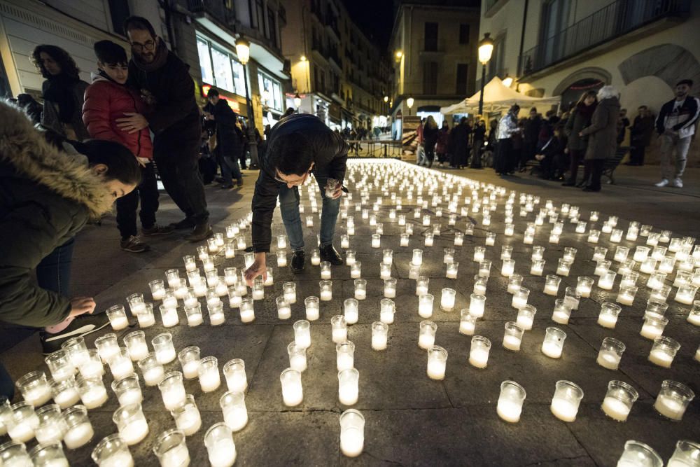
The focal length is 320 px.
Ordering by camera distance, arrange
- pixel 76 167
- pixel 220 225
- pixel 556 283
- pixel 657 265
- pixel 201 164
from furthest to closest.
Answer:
1. pixel 201 164
2. pixel 220 225
3. pixel 657 265
4. pixel 556 283
5. pixel 76 167

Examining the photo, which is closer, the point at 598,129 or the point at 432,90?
the point at 598,129

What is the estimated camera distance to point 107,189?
1.89 metres

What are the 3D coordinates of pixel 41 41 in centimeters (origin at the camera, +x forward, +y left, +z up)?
(891, 864, 538)

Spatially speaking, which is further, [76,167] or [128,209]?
[128,209]

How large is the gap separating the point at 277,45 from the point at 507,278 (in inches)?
1092

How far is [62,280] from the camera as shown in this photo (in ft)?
8.05

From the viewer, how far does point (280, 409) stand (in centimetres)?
176

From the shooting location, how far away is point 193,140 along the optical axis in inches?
177

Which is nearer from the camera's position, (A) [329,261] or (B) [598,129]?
(A) [329,261]

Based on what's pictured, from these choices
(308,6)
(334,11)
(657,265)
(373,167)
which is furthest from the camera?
(334,11)

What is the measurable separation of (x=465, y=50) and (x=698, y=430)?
1680 inches

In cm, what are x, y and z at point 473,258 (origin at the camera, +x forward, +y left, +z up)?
(396, -154, -31)

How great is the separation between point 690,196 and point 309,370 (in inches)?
377

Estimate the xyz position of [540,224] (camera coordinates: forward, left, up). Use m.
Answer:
(5.32, -3.18, 0.15)

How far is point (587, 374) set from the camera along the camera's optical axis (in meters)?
1.99

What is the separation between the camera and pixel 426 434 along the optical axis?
1597 millimetres

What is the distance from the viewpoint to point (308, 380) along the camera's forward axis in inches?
77.3

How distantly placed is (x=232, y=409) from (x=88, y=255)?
3.86 meters

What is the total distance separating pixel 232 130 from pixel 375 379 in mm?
8347

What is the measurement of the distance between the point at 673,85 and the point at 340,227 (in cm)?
1570

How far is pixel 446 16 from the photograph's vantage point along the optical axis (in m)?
35.8

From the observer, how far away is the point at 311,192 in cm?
783
